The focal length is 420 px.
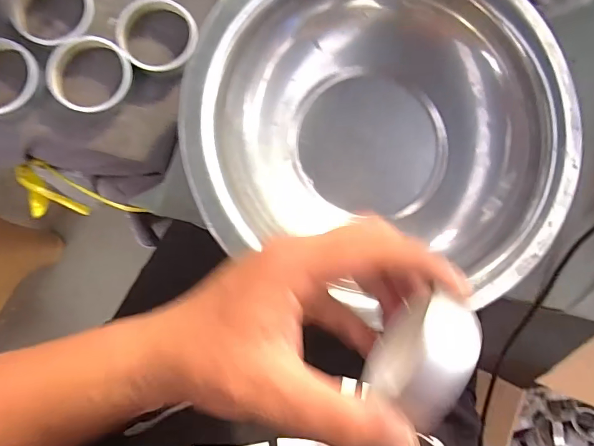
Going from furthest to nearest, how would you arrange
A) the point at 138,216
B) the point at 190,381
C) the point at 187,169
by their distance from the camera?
the point at 138,216 → the point at 187,169 → the point at 190,381

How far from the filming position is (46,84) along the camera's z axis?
351mm

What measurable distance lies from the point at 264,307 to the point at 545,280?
1.032 feet

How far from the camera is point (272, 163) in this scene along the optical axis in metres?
0.351

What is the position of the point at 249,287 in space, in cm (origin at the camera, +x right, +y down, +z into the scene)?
(-2.1, 2.9, 19.4)

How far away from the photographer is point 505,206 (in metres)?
0.338

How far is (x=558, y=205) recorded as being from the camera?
33.5 cm

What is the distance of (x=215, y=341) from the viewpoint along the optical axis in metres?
0.186

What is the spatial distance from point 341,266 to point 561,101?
0.274m

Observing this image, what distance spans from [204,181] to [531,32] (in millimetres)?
291

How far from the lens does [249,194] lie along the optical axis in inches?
12.96

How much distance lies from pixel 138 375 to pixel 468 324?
0.150 metres

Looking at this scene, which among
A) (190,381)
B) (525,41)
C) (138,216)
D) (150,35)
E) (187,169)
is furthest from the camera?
(138,216)

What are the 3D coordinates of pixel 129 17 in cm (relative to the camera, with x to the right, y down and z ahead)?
(-14.2, -17.5, 35.6)

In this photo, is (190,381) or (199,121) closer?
(190,381)

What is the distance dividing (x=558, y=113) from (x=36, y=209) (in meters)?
0.460

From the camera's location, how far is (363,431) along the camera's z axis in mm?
168

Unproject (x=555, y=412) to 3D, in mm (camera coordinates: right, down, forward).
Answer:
(558, 408, 916)

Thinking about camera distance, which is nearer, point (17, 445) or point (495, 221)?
point (17, 445)

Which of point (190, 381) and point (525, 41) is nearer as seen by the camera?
point (190, 381)

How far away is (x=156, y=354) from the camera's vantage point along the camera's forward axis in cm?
19.5

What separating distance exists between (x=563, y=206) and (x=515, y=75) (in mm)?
113

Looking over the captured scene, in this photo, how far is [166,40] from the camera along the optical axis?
380 millimetres
